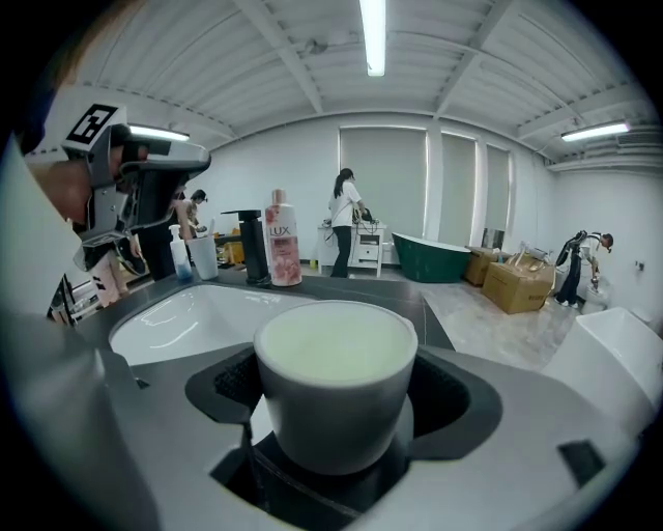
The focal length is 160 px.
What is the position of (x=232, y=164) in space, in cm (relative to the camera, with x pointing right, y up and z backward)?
(-251.3, 252.4, -311.4)

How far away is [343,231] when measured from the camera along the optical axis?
83.25 inches

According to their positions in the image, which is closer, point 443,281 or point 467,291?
point 467,291

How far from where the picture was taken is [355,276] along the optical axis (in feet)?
8.810

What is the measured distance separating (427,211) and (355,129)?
2221 mm

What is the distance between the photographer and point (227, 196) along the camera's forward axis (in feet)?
11.190

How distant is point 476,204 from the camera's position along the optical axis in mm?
2522

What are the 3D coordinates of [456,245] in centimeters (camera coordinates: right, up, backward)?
(266.6, 44.9, -290.5)

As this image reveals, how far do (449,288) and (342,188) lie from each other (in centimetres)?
219.8

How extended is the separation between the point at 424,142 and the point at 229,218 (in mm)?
4874

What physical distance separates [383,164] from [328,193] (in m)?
1.262

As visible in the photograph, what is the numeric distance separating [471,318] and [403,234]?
211.0 centimetres

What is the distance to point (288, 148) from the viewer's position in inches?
112.49

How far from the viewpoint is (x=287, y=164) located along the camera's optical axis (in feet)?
9.776

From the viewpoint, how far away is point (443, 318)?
1.526 metres

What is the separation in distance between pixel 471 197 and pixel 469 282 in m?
1.821

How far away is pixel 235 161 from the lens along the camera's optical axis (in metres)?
3.078

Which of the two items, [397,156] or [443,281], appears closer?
[443,281]

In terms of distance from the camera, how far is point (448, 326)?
1408 millimetres

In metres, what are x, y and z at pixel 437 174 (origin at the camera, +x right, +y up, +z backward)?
(2.028, 1.780, -2.492)

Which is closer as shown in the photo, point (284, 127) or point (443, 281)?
point (443, 281)

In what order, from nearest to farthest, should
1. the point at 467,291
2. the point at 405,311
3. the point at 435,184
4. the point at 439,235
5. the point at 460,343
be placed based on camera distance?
the point at 405,311
the point at 460,343
the point at 467,291
the point at 435,184
the point at 439,235

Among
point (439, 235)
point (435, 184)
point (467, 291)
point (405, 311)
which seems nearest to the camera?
point (405, 311)
